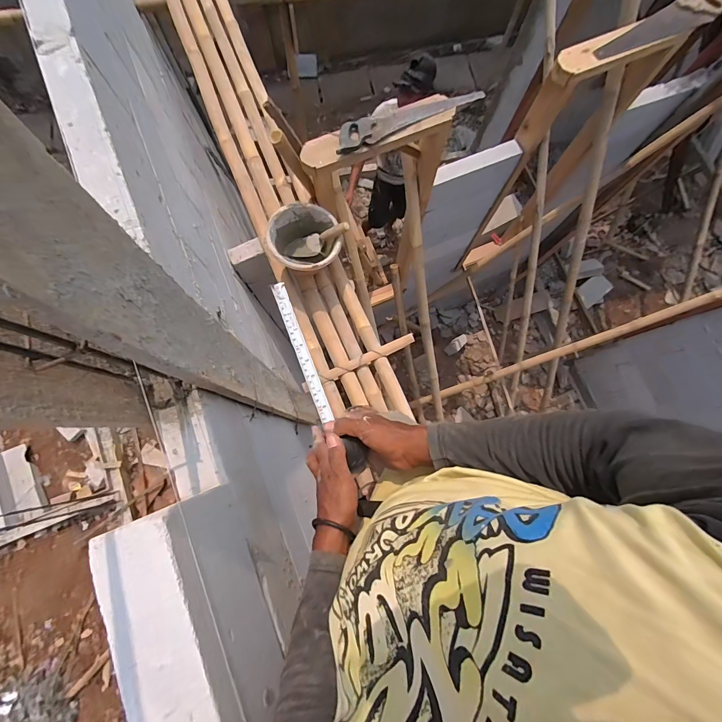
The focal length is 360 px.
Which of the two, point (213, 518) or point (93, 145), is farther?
point (93, 145)

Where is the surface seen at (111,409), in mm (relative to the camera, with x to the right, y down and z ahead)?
(-344, 67, 493)

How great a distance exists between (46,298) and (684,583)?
392 mm

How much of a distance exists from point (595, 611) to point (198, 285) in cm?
88.3

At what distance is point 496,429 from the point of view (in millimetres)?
414

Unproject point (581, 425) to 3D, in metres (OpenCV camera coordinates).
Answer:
(0.216, 0.064, 0.352)

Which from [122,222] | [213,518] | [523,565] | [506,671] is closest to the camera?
[506,671]

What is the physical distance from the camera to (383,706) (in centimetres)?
20.5

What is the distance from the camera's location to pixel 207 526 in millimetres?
420

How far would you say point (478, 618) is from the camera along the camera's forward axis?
0.19 metres

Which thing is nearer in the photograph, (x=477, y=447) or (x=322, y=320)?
(x=477, y=447)

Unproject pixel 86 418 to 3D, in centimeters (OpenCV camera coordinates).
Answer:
(-33.6, 7.0, 43.7)

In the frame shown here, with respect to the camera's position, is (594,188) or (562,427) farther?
(594,188)

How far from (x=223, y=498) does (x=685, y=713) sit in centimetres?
49.5

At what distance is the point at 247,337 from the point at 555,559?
1.22 meters

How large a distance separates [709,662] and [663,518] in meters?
0.07

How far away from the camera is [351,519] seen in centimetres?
42.8

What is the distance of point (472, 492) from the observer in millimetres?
360

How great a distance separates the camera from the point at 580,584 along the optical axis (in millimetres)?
167

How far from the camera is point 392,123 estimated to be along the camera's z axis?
122.7 centimetres

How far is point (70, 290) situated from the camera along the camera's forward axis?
28.2cm

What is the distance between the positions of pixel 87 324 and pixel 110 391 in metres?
0.26

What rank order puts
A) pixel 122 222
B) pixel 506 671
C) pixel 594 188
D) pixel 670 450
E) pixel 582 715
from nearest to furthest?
pixel 582 715 < pixel 506 671 < pixel 670 450 < pixel 122 222 < pixel 594 188
